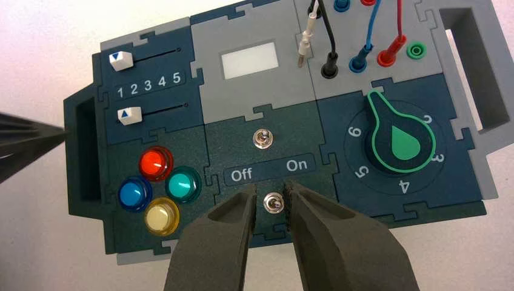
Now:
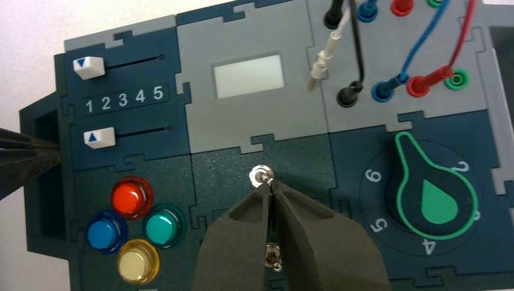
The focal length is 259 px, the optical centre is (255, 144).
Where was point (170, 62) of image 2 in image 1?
[185, 53]
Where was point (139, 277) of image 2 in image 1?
[162, 228]
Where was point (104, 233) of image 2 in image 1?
[133, 194]
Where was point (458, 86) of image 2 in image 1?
[418, 56]
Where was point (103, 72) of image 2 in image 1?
[132, 64]
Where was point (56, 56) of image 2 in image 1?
[93, 55]
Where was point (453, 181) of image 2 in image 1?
[415, 125]
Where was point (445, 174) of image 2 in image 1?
[409, 121]
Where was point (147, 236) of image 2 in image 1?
[169, 193]
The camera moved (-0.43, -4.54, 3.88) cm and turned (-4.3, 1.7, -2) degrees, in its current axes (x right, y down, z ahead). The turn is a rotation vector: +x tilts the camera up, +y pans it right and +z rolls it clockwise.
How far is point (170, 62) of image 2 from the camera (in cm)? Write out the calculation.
Same point in image 1: (185, 53)
Lens distortion: small
Corrected for the turn = (185, 53) rotated by (4.3, -1.7, 2) degrees = (178, 27)
Shift in y = 27 - 62 = -35 px
Pixels from centre = 27 - 144 = -117 px
Depth = (focal length × move down - pixels from centre × move ahead) / shift = (259 × (-4.54) - (-117) × 3.88) / (-35) = (-1175.86 - (-453.96)) / (-35) = -721.9 / (-35) = 20.6 cm
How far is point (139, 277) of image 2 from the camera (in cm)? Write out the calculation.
Same point in image 1: (162, 228)
Lens distortion: small
Corrected for the turn = (162, 228) rotated by (4.3, -1.7, 2) degrees = (153, 204)
Shift in y = 204 - 277 = -73 px
Pixels from centre = 204 - 144 = 60 px
Depth = (focal length × move down - pixels from centre × move ahead) / shift = (259 × (-4.54) - 60 × 3.88) / (-73) = (-1175.86 - 232.8) / (-73) = -1408.66 / (-73) = 19.3 cm
